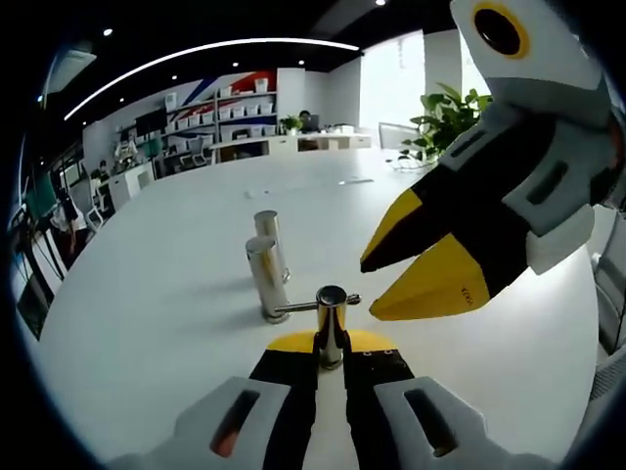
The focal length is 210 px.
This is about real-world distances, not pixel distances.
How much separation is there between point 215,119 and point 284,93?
1.849 m

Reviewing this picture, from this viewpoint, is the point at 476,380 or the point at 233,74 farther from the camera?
the point at 233,74

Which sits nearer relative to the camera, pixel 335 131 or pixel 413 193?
pixel 413 193

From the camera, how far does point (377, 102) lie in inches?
130.14

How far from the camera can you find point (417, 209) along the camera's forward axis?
92 mm

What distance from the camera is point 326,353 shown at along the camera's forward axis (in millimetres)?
108

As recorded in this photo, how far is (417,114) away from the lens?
2587 millimetres

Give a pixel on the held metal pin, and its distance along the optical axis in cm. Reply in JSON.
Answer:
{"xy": [330, 311], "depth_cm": 8.9}

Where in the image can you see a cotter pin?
(294, 307)

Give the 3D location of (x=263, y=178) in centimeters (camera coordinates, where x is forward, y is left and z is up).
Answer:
(51.1, 16.4, 16.0)

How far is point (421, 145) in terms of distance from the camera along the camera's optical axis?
24.17 inches

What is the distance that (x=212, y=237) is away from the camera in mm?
255

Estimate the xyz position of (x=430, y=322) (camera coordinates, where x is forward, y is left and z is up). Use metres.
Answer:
(0.143, -0.085, -0.067)

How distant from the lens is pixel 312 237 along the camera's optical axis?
256 millimetres

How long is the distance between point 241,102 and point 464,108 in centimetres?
518.6

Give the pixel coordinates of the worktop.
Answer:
(147, 333)

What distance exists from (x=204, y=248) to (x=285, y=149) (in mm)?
2737

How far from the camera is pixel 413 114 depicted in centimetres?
266.1

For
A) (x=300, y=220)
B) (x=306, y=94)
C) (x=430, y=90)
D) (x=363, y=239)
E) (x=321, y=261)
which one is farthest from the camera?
(x=306, y=94)

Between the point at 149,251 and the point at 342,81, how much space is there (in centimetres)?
548.4
